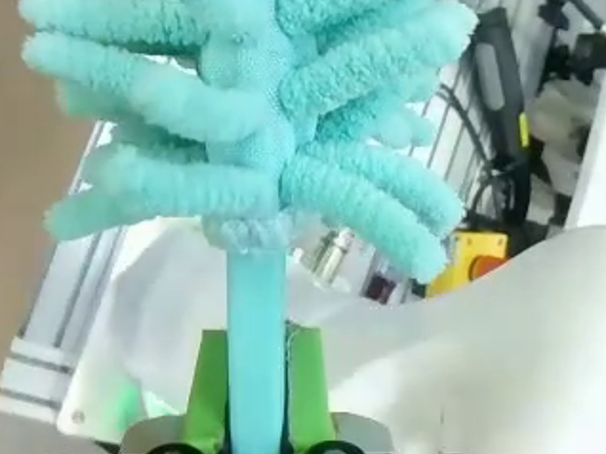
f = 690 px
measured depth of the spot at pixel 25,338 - 491 mm
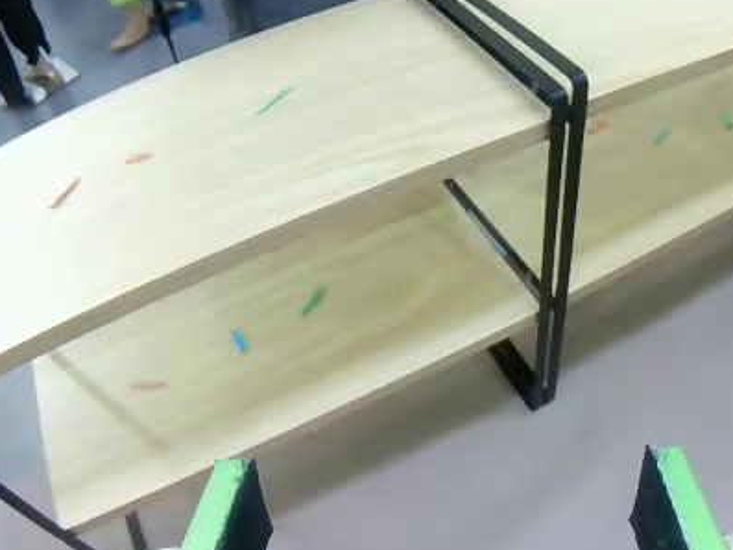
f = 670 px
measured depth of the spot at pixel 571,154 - 377 mm
